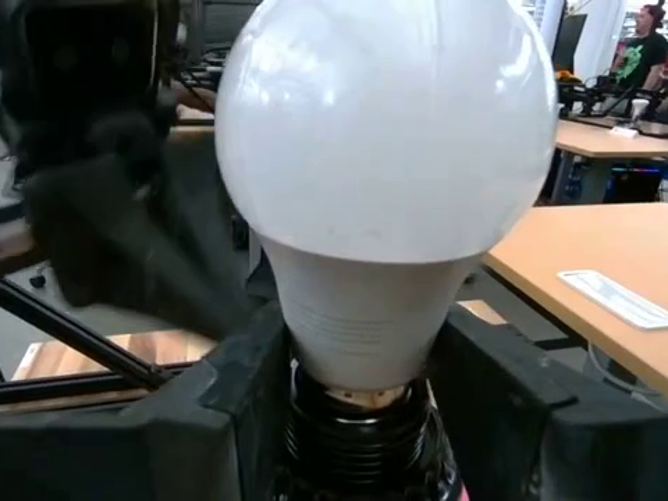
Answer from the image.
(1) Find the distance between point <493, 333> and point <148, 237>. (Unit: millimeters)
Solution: 104
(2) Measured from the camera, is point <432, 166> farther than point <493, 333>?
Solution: No.
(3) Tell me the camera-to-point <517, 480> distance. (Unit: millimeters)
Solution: 70
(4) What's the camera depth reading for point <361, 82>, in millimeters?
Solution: 62
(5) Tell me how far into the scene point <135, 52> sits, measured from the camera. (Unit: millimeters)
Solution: 151
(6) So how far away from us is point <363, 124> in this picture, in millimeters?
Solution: 62
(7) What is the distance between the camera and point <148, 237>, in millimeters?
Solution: 138
